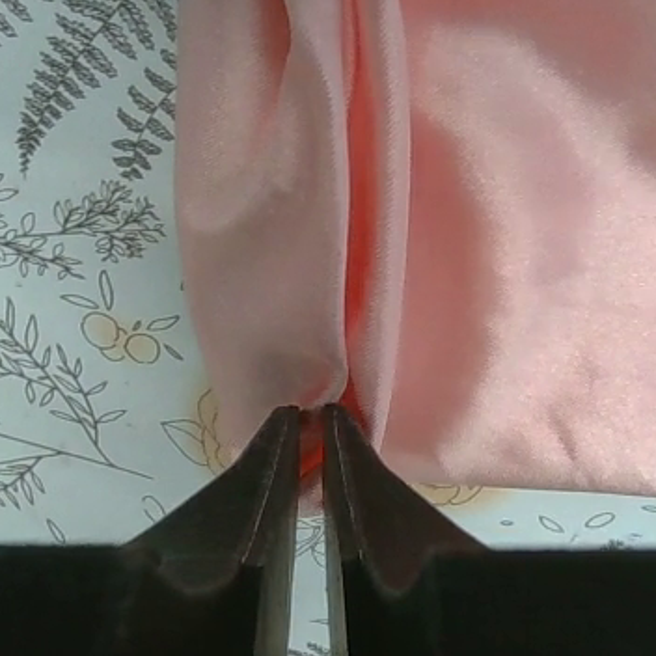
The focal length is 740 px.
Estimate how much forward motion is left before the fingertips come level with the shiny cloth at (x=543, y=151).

3.8 cm.

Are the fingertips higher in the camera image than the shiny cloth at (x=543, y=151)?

No.

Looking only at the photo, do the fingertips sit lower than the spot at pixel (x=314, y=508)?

No.

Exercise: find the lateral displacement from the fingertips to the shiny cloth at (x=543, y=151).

Right: 4.6 cm.

